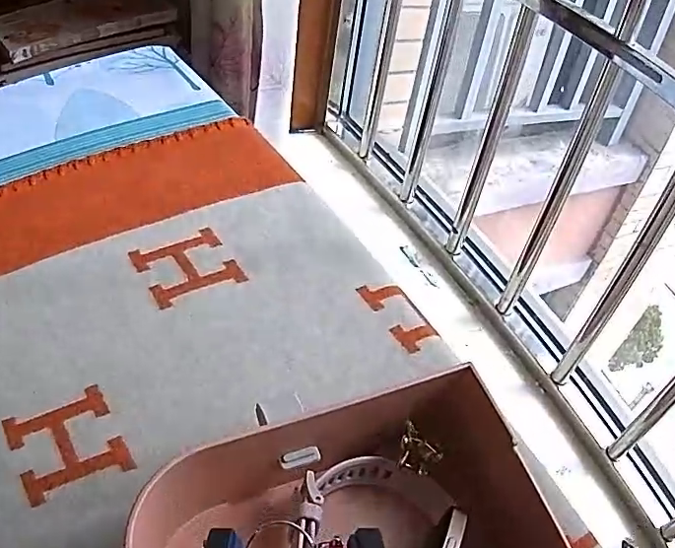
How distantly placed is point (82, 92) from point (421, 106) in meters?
0.51

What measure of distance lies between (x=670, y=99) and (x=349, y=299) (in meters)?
0.38

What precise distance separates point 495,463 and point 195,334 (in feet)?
0.47

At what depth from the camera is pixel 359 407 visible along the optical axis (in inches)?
7.80

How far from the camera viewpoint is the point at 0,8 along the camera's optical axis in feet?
2.79

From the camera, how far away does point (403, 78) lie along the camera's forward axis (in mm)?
873

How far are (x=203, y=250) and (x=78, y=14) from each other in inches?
26.26

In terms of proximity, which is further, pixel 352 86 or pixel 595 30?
pixel 352 86

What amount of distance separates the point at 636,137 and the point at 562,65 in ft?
0.38

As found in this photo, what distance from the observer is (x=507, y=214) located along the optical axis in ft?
2.46

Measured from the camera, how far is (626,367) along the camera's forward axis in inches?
24.48

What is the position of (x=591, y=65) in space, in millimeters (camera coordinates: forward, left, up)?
(553, -256, 220)

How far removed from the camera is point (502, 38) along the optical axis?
66.9 cm

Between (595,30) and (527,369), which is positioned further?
(527,369)

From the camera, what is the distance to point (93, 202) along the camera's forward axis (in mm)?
321

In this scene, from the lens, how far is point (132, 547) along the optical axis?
150mm

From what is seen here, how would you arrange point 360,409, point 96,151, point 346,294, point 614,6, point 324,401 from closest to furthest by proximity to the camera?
point 360,409 → point 324,401 → point 346,294 → point 96,151 → point 614,6

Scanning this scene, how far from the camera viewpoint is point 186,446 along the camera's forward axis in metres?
0.23

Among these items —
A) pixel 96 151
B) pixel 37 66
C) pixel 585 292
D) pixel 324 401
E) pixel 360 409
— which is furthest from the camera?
pixel 37 66

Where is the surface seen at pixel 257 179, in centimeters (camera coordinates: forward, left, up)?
(34.9, 4.5, 5.5)

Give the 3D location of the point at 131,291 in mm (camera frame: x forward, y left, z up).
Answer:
(280, 98, -6)

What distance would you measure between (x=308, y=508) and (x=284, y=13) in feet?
2.10

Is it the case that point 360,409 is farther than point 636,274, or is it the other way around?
point 636,274
